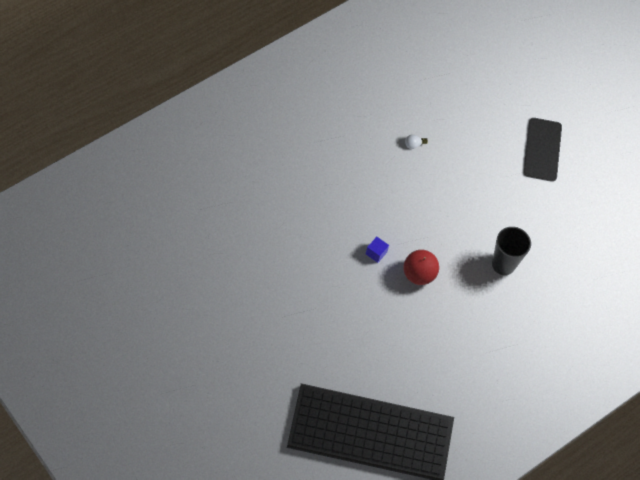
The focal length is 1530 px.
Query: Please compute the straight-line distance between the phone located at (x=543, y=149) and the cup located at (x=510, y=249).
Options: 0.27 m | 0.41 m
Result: 0.27 m
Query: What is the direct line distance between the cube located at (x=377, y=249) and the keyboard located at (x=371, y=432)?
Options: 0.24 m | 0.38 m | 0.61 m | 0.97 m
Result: 0.38 m
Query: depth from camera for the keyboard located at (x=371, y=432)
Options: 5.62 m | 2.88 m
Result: 2.88 m
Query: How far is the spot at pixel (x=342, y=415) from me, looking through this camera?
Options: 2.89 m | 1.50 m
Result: 2.89 m
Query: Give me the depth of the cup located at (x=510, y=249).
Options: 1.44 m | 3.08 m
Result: 3.08 m
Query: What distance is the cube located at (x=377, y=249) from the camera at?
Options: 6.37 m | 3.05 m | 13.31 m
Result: 3.05 m
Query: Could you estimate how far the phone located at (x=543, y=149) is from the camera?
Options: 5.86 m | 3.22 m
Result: 3.22 m
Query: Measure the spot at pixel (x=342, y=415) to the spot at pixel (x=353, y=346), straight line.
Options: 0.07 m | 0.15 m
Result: 0.15 m
